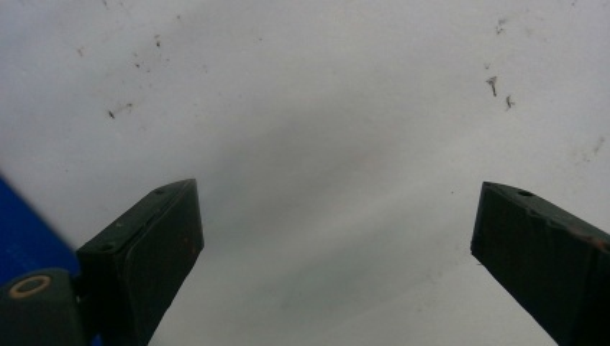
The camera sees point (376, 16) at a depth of 12.4 cm.
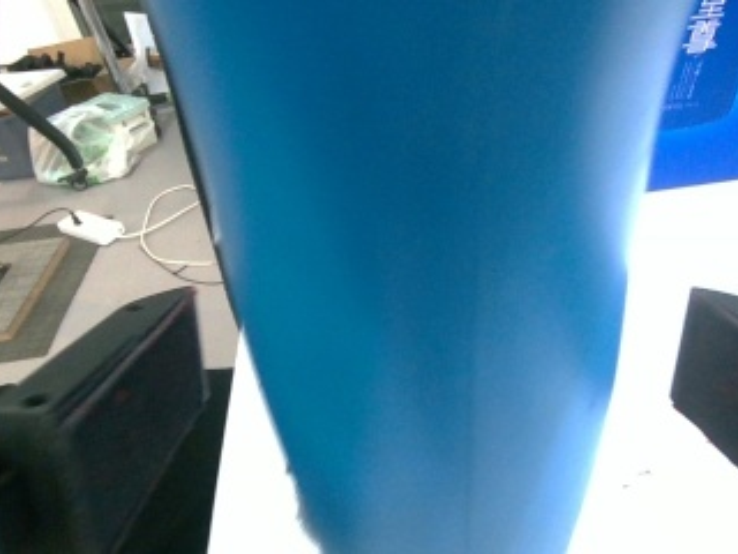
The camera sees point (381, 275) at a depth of 6.8 cm.
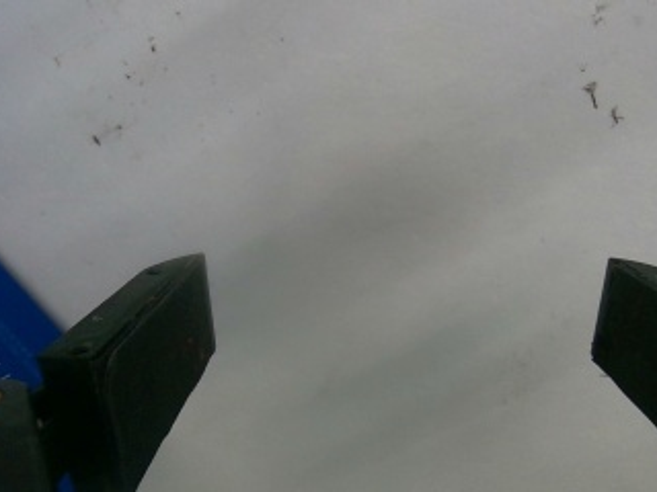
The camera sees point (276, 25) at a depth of 13.7 cm.
